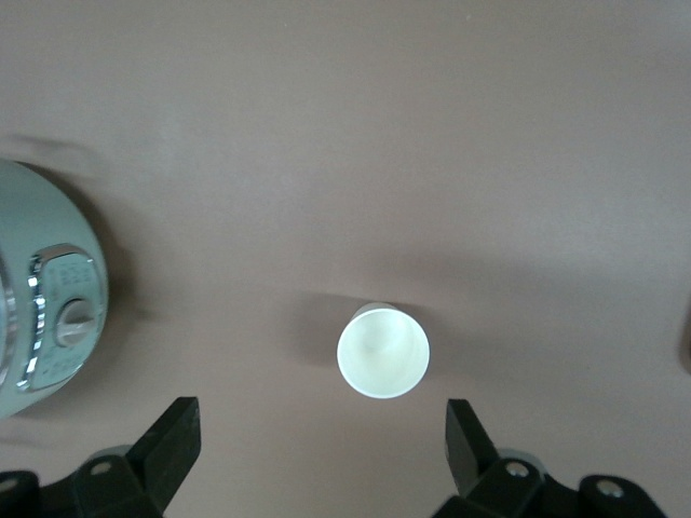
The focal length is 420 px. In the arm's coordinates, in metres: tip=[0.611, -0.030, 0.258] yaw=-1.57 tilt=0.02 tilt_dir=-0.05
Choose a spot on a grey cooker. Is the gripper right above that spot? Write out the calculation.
Grey cooker: at (44, 291)
Spot straight below the gripper: (339, 306)
Offset right in the image ≈ -0.223 m
Offset up in the image ≈ 0.034 m
Image right, in the arm's axes = (cos(yaw), sin(yaw)) = (cos(-1.57), sin(-1.57)) = (0.001, -1.000)
Image up, in the arm's axes = (-sin(yaw), cos(yaw)) = (1.000, 0.001)
Move = offset right * image right + offset up * image up = -0.223 * (0.001, -1.000) + 0.034 * (1.000, 0.001) = (0.034, 0.223) m
Goal = tip + move = (0.611, -0.030) + (0.034, 0.223) = (0.645, 0.193) m
Length of the move = sqrt(0.034^2 + 0.223^2) = 0.226 m
Lined up (within 0.02 m)? 0.226 >= 0.02, so no
